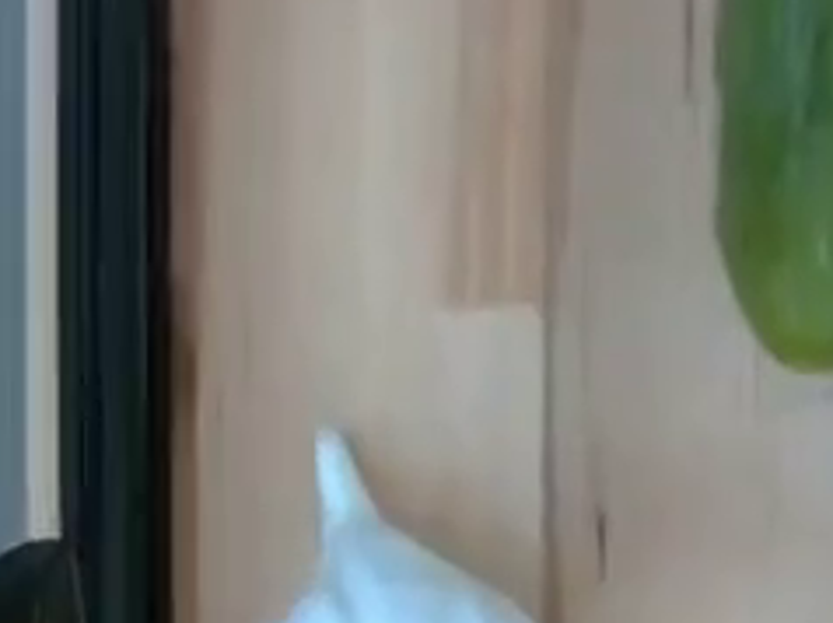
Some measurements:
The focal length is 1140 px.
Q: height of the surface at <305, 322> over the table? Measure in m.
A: 0.000 m
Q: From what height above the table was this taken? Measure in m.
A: 0.238 m
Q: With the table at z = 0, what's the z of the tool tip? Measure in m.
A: 0.134 m
